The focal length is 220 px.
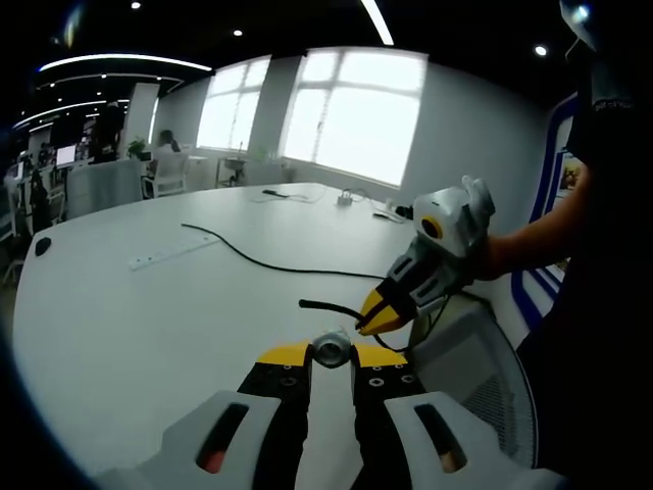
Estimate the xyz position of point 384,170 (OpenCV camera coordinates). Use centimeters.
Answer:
(66.9, -95.0, 250.2)

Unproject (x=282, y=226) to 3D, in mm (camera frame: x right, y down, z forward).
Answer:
(-188, -85, 831)

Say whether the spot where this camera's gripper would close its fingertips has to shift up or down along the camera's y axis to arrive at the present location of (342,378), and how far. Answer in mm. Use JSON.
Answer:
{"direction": "down", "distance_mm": 143}

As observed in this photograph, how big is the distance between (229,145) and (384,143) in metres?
2.907

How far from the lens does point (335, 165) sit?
9.113 feet

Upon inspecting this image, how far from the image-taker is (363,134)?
2.480m

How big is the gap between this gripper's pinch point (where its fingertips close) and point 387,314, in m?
0.122

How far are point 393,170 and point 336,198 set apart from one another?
47.41 inches

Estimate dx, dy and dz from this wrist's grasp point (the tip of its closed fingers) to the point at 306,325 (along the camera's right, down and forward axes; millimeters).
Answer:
(-47, 86, 270)

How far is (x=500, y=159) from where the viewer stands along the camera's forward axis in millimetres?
1722

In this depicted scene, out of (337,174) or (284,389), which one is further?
(337,174)

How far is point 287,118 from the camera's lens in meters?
2.852

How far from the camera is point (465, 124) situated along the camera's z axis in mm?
1813

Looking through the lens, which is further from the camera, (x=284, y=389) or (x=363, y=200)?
(x=363, y=200)

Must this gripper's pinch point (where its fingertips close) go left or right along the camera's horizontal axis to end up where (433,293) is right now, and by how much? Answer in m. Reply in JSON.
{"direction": "right", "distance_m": 0.106}

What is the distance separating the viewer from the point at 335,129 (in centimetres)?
262.4

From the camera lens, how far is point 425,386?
27.4 centimetres

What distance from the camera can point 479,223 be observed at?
17.1 cm

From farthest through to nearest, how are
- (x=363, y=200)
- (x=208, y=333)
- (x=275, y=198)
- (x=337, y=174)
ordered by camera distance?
1. (x=337, y=174)
2. (x=363, y=200)
3. (x=275, y=198)
4. (x=208, y=333)

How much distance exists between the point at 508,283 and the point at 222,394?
2.554 metres

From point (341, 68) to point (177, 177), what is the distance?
2750 millimetres

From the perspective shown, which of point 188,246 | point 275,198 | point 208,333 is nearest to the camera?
point 208,333

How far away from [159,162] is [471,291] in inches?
164.81

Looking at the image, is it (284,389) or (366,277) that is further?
(366,277)

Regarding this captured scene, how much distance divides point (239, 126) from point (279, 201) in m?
3.210

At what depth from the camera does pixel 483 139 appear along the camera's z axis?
176.4cm

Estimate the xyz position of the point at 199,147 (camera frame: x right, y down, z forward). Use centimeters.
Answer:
(-293.3, -225.2, 383.2)
